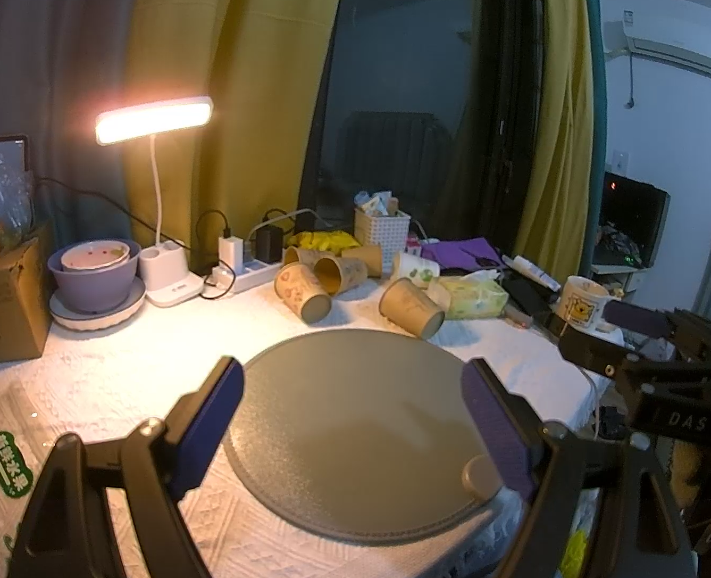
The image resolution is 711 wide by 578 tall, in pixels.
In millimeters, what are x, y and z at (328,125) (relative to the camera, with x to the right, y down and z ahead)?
(-63, -384, 700)

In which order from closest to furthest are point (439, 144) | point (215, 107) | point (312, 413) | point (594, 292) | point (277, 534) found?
point (277, 534) → point (312, 413) → point (215, 107) → point (594, 292) → point (439, 144)

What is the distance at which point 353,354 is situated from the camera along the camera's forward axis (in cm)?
42.1

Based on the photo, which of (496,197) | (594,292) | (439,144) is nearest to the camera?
(594,292)

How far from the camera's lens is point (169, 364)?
34.3 centimetres

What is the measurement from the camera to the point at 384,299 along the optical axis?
0.485 metres

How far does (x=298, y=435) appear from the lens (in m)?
0.287

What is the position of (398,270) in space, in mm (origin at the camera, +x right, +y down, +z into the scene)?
(79, -35, 596)

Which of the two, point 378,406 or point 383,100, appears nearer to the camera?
point 378,406

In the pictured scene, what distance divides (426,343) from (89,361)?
18.24 inches

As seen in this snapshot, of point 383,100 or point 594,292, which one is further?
point 383,100

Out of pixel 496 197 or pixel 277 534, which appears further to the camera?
pixel 496 197

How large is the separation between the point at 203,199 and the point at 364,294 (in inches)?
13.56

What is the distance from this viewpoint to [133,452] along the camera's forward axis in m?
0.062

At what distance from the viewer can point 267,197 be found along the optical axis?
0.597 meters

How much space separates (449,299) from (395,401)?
227 mm

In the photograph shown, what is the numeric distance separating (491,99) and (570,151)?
1.224 ft

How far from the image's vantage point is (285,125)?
53.5 cm

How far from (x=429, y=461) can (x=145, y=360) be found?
1.130ft

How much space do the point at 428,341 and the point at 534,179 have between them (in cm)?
93.9

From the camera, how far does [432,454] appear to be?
27.8 centimetres

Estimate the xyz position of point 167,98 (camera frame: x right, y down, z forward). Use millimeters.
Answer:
(-283, -284, 368)

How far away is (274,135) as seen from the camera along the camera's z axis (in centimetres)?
53.5
